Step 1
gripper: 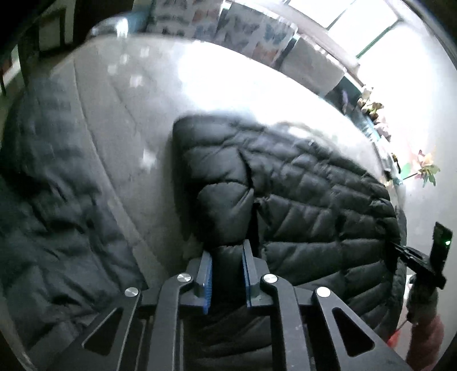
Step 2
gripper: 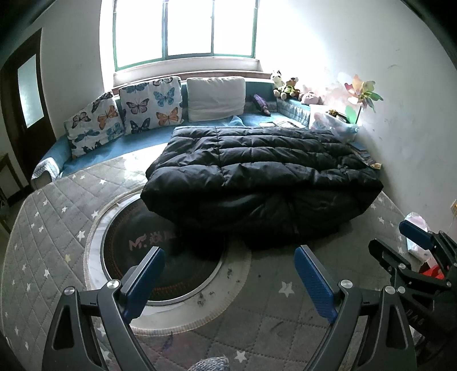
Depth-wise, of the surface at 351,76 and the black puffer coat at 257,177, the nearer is the black puffer coat at 257,177.
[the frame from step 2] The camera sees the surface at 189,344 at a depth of 18.0 centimeters.
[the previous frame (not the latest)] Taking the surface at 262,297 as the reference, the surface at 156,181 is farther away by 9.7 centimeters.
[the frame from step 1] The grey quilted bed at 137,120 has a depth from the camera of 18.0 centimeters.
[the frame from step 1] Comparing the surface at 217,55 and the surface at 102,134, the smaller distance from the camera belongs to the surface at 102,134.
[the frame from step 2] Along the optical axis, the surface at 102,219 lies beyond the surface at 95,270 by 8.9 centimeters.
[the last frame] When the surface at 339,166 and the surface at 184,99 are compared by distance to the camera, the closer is the surface at 339,166.
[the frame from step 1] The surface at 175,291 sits 6.6 centimeters from the camera.
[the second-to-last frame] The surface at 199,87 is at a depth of 24.5 centimeters.
